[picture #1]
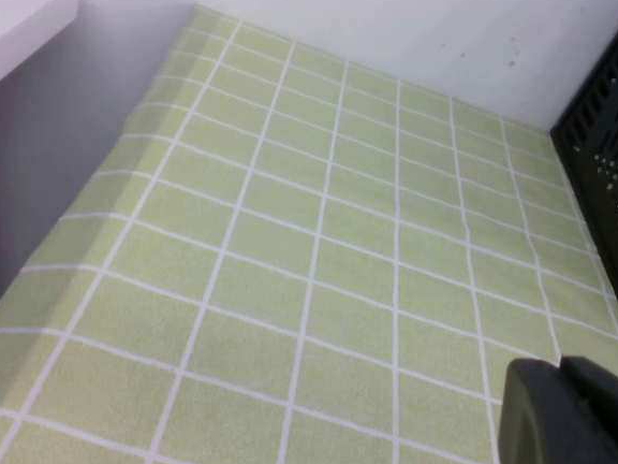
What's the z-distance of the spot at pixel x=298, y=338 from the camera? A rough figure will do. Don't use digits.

Thirty-one centimetres

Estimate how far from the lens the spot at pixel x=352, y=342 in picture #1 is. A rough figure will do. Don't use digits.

Thirty-two centimetres

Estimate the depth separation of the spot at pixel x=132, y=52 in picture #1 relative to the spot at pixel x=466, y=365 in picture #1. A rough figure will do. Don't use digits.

Twenty-seven centimetres

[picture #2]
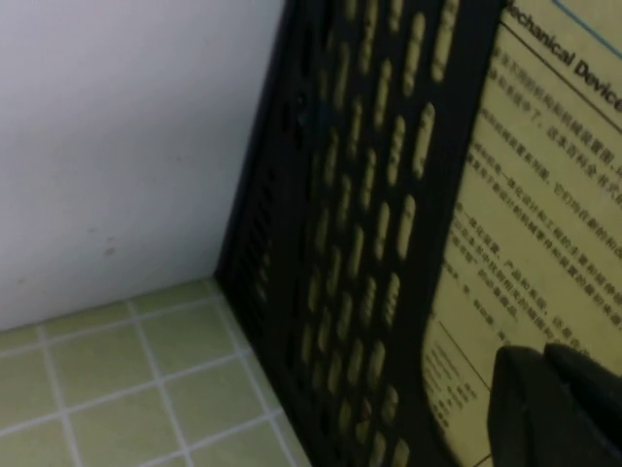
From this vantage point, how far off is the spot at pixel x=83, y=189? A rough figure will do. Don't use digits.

Thirty-one centimetres

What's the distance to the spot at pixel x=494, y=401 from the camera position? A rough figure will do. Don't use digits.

Twelve centimetres

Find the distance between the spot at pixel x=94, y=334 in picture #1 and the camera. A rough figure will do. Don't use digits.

Twenty-seven centimetres

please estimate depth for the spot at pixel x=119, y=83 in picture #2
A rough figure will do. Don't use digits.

Twenty-eight centimetres

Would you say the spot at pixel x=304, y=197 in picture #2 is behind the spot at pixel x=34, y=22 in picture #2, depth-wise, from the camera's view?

Yes

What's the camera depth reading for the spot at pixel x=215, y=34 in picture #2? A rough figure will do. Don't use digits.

Twenty-eight centimetres

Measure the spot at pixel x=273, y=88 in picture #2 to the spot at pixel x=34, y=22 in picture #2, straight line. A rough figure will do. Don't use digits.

Eleven centimetres

